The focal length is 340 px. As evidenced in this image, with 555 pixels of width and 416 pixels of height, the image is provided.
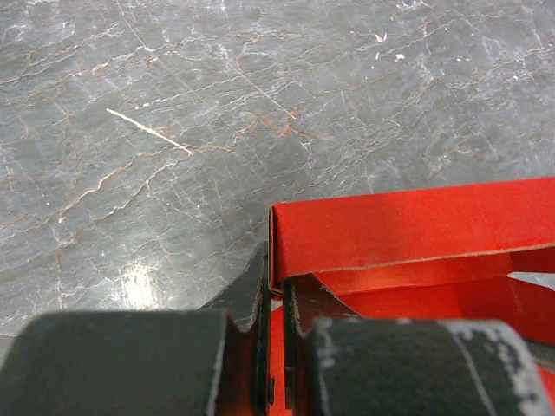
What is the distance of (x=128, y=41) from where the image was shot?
0.260 metres

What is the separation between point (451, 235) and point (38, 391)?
0.316 feet

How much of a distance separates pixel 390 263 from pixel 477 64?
32.9 centimetres

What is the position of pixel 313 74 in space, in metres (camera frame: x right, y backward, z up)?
(0.026, -0.291, 0.115)

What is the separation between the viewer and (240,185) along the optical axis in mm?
266

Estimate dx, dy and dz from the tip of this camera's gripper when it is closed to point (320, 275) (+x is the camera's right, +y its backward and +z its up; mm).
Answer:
(21, -23, -14)

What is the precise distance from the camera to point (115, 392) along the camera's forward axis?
0.096 ft

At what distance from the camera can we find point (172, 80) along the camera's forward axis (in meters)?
0.264

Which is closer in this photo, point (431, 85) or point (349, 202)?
point (349, 202)

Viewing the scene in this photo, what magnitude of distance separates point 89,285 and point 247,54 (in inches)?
8.45

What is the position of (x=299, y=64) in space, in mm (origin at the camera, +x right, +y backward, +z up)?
(14, -289, 123)

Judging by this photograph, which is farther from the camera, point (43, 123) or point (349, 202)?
point (43, 123)

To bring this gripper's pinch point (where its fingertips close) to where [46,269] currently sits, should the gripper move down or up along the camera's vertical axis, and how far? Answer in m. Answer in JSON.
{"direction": "down", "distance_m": 0.022}

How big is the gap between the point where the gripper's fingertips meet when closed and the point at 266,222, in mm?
119

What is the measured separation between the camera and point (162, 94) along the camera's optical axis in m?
0.261

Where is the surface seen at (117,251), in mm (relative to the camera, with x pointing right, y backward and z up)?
(-118, -241, -31)

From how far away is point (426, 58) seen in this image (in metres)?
0.319

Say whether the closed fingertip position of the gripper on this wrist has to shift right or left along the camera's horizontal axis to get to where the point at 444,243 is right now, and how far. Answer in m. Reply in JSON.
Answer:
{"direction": "right", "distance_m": 0.048}

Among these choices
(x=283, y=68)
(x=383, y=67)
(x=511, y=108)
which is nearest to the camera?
(x=283, y=68)

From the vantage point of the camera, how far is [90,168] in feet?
0.799

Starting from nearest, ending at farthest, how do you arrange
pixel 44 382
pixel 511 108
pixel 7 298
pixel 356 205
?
pixel 44 382 < pixel 356 205 < pixel 7 298 < pixel 511 108

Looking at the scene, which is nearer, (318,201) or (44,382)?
(44,382)

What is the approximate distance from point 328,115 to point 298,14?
94mm

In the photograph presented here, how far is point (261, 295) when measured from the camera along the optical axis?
0.090m

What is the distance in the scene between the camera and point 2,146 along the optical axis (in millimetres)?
233

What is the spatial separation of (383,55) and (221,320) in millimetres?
327

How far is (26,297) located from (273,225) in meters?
0.218
